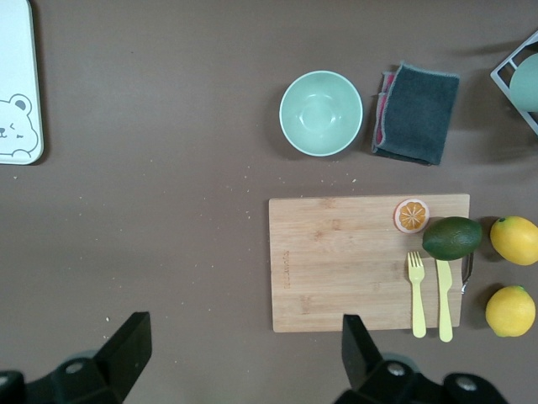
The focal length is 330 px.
Tell me the end-effector-frame translation to the orange slice. Use a full sentence. Your fingertips get to the orange slice if you move the hand 0.243 m to the right, 0.000 m up and 0.363 m forward.
What's the distance to the green bowl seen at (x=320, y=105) from the camera position? Use a full sentence. Along the camera's viewing axis, the green bowl is 0.498 m out.
Operator question: is the cutting board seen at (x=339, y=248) on the right of the gripper? Answer yes or no. yes
